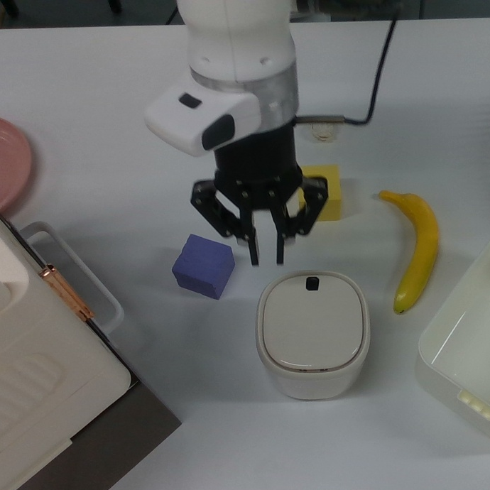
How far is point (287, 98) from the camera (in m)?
0.518
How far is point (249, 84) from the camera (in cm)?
49.0
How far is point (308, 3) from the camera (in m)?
0.537
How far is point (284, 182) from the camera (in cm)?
59.6
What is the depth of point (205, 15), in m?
0.454
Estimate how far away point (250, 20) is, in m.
0.456
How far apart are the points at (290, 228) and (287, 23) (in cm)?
21.6
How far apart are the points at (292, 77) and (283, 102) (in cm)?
2.1
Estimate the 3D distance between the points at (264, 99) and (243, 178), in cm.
8.4
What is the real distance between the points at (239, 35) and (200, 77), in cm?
5.5
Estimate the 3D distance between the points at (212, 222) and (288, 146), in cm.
12.2
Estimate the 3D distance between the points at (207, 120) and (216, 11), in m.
0.080
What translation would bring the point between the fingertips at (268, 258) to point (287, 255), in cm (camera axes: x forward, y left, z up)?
-1.2, -2.2, 0.4
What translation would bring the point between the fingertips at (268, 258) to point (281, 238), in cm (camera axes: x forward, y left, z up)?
-3.7, -1.8, 2.1
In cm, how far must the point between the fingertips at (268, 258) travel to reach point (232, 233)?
5.4
